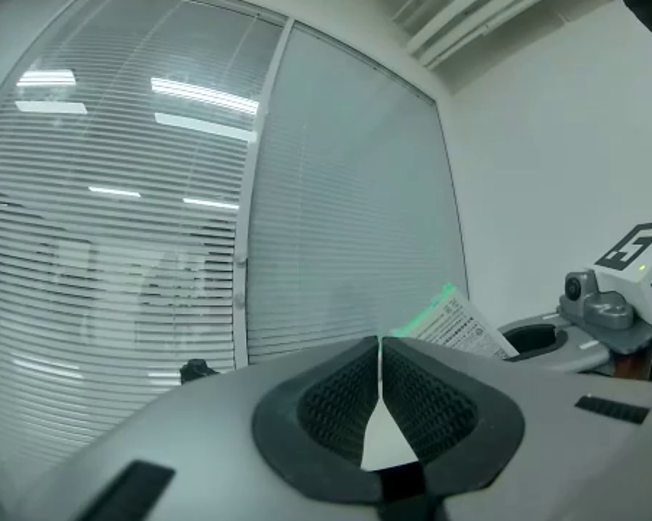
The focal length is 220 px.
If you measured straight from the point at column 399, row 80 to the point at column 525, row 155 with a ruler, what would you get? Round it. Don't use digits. thirty-four inches
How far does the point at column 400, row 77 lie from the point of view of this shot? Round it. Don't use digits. thirty-eight inches
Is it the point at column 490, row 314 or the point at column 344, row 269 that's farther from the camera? the point at column 490, row 314
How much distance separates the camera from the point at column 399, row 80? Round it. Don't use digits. thirty-eight inches
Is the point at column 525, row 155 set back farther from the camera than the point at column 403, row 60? no
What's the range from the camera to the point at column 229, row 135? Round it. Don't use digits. twenty-five inches
